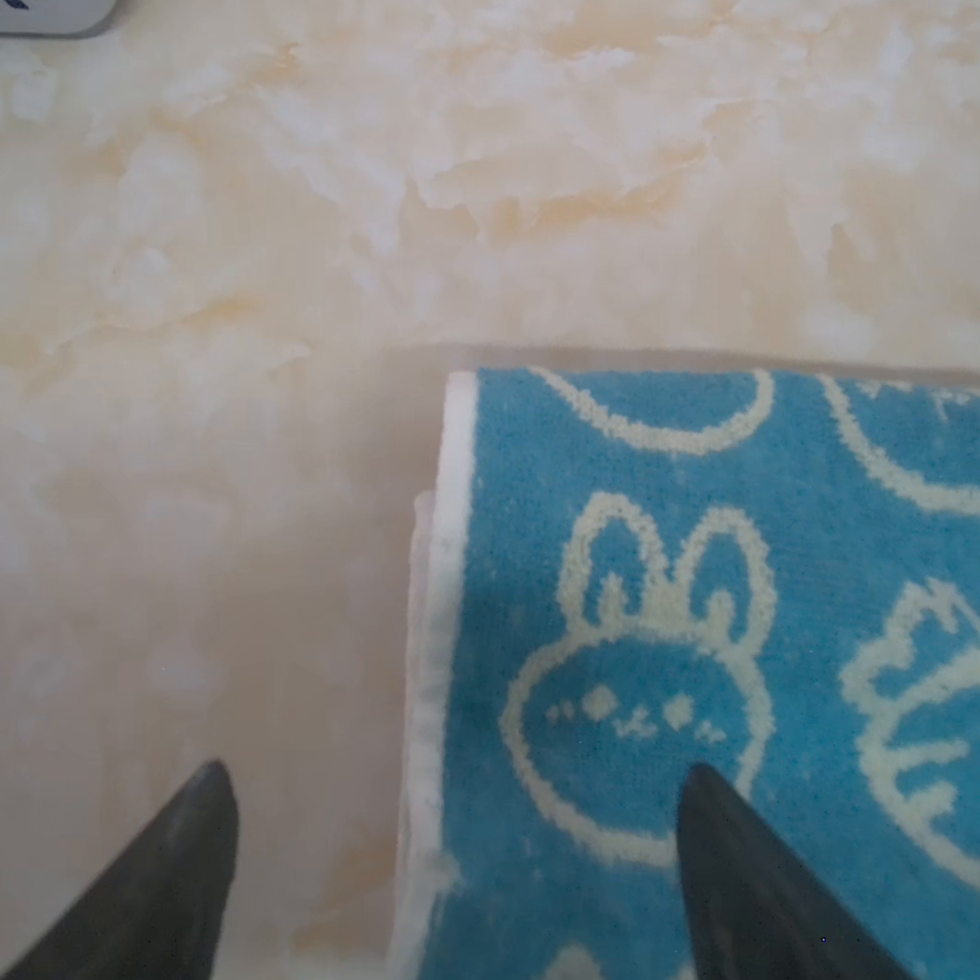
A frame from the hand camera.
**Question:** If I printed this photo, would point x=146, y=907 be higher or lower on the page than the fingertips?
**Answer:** lower

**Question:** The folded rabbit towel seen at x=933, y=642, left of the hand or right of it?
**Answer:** right

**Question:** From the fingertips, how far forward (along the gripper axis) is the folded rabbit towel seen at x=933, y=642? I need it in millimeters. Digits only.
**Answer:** 25

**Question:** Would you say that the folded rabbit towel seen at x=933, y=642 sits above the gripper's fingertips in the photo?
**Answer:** yes

